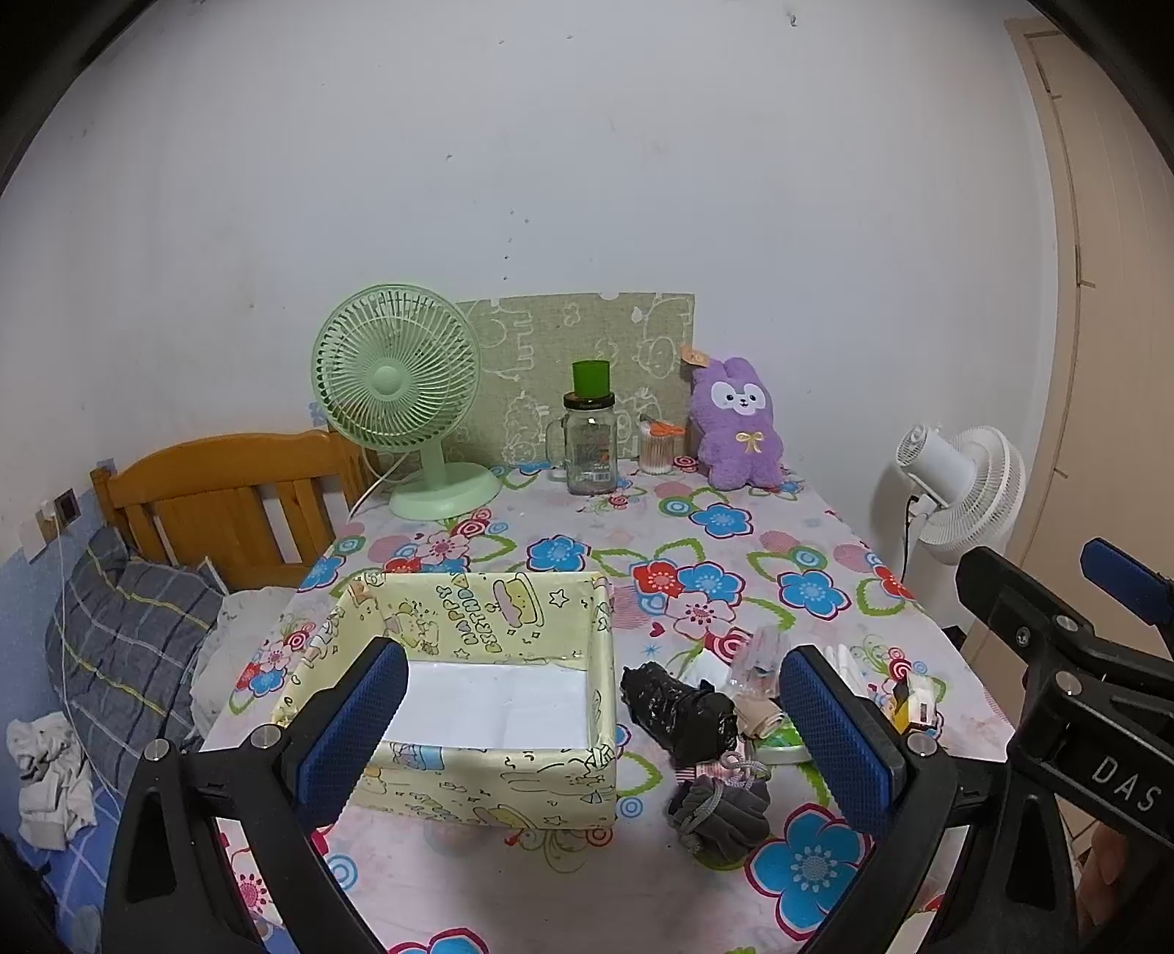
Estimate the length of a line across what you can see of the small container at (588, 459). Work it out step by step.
Physical size ~ 19.0 cm
Edges: (578, 362), (583, 495)
Size in the image = sqrt((583 - 578)**2 + (495 - 362)**2) = 133 px
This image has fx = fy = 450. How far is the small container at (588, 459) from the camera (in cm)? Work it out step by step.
Distance from the camera = focal length * physical size / size in the image = 450 * 19.0 / 133 = 64.3 cm
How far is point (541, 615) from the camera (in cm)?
33.0
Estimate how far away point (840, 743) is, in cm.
7.3
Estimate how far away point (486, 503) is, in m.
0.647
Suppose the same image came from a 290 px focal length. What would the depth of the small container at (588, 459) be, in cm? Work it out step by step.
Distance from the camera = focal length * physical size / size in the image = 290 * 19.0 / 133 = 41.4 cm
